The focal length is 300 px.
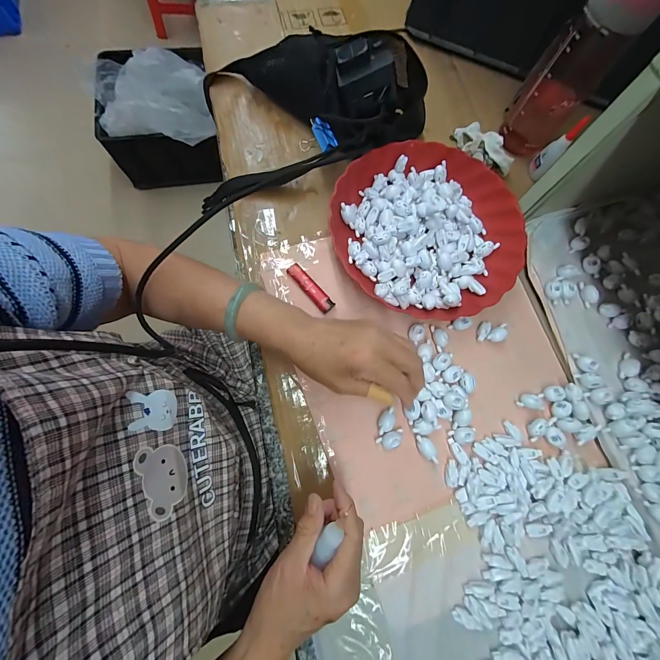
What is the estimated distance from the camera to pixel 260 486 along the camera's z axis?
38.2cm

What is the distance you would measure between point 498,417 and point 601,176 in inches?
12.21

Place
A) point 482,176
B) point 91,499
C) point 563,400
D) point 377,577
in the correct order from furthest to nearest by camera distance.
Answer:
point 482,176, point 563,400, point 377,577, point 91,499

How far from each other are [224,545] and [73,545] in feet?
0.407

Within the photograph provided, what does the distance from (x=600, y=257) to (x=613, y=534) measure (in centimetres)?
33.8

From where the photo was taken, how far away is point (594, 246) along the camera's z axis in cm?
41.7

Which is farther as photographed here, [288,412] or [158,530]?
[288,412]

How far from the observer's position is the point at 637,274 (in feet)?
1.326

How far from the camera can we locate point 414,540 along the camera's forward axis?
317 mm

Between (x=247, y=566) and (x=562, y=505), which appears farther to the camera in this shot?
(x=247, y=566)

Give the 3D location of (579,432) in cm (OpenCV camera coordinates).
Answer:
(29.6, 12.2, 35.5)

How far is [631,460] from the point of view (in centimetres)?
34.1

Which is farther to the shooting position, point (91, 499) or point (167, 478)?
point (167, 478)

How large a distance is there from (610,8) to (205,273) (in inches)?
20.56

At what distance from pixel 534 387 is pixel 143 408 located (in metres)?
0.428

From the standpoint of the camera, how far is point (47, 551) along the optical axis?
0.528 ft

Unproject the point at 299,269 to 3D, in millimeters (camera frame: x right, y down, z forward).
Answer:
(-39, -78, 385)

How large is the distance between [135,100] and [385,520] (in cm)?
121.6

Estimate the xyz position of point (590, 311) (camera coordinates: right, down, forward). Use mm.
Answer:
(342, -24, 392)

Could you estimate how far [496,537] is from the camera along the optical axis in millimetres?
321

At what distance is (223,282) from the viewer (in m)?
0.315

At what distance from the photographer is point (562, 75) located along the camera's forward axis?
0.381 m

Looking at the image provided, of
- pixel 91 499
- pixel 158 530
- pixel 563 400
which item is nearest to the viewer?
pixel 91 499
